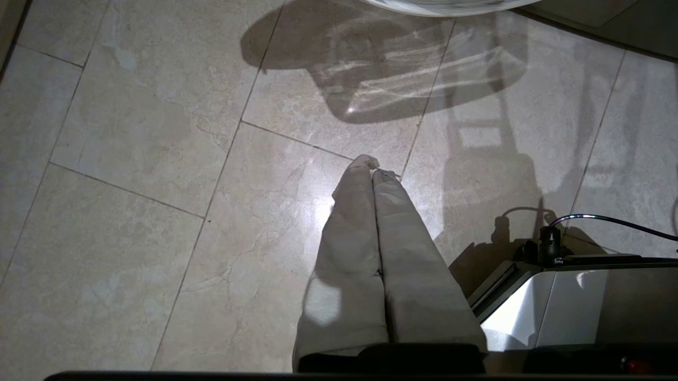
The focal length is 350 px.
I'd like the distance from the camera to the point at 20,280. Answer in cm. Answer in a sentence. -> The camera is separated from the point at 20,280 by 66.2cm.
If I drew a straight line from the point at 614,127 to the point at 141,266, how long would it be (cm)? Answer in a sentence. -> A straight line from the point at 614,127 to the point at 141,266 would be 95.3cm long.
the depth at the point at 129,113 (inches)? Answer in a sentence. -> Seen from the camera, the point at 129,113 lies at a depth of 26.4in.
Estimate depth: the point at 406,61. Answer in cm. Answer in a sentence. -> Along the camera's viewing axis, the point at 406,61 is 67.1cm out.
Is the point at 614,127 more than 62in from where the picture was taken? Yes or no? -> No.
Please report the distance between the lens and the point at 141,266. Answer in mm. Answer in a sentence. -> The point at 141,266 sits 659mm from the camera.
